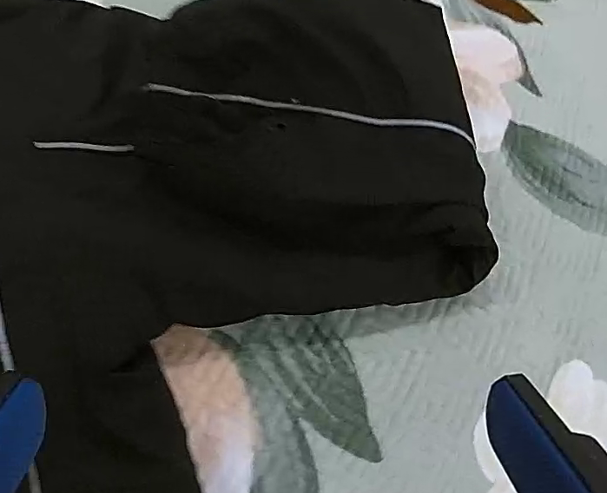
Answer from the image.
1. Between the point at 577,185 and the point at 446,134, which is nearer the lens?
point at 446,134
2. What's the depth of the point at 370,185 in this frame, in centimetres? Leave out the unit.
28.8
3. Which one is less deep in the scene, the point at 355,318 or the point at 567,36?
point at 355,318
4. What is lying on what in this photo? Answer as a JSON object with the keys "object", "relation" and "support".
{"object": "black garment", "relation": "on", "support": "floral fabric"}
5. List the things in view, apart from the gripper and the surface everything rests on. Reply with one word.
Garment
6. In this picture, how far from the camera is the point at 290,265, in centimetres? Leave out the unit.
29.0
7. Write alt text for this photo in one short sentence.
A black garment with thin light piping lies on a pale green floral cover between two blue-and-black gripper fingers.
